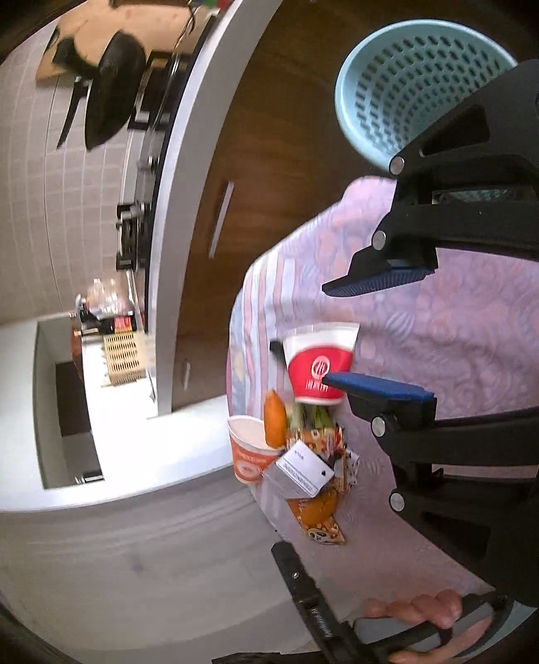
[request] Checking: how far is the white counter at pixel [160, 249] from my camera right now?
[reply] 37.7 cm
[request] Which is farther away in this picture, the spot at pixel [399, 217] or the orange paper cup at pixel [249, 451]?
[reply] the orange paper cup at pixel [249, 451]
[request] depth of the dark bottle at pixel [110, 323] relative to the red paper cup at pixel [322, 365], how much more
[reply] 63.0 cm
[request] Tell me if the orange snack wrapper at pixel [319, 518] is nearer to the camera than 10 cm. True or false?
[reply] false
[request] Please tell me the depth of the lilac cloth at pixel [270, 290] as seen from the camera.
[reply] 32.8 cm
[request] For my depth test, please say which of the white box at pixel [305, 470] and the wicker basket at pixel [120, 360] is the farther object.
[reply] the wicker basket
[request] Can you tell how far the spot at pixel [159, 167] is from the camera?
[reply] 32.7 cm
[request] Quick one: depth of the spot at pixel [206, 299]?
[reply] 52.8 cm
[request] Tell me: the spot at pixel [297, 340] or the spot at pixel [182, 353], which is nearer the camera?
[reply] the spot at pixel [297, 340]
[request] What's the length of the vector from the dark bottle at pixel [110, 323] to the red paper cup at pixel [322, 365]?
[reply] 92.1 cm
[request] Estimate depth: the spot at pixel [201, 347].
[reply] 64.7 cm
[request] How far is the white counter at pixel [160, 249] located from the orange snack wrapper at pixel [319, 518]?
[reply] 47.5 cm
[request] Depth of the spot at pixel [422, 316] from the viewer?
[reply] 17.8 cm
